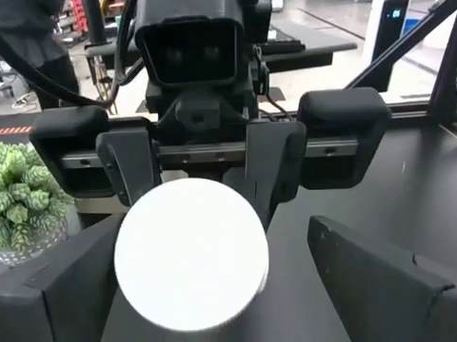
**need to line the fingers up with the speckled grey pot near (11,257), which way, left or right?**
To grasp the speckled grey pot near (11,257), the jaws have to slide left.

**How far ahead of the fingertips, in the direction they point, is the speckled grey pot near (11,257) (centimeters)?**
The remaining forward travel before the fingers are even with the speckled grey pot near (11,257) is 20.4 cm.

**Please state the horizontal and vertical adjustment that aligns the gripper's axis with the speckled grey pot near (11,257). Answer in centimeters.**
In the gripper's frame, pointing the fingers straight at the speckled grey pot near (11,257) calls for a shift of 22.0 cm to the left and 15.9 cm down.

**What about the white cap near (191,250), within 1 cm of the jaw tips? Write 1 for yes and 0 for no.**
0

